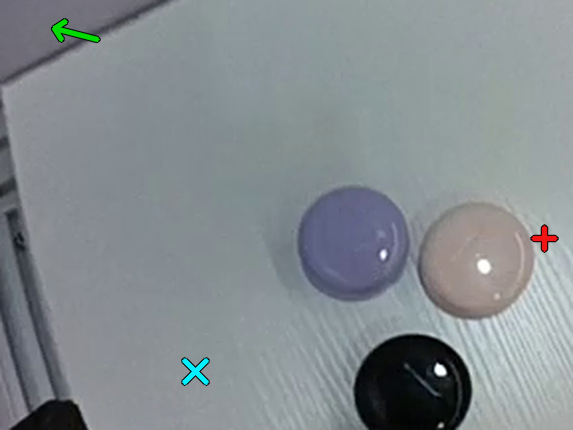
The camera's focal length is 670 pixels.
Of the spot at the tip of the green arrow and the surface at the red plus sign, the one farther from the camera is the spot at the tip of the green arrow.
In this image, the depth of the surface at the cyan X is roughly 312 mm.
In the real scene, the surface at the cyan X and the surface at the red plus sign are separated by 171 mm, point to point.
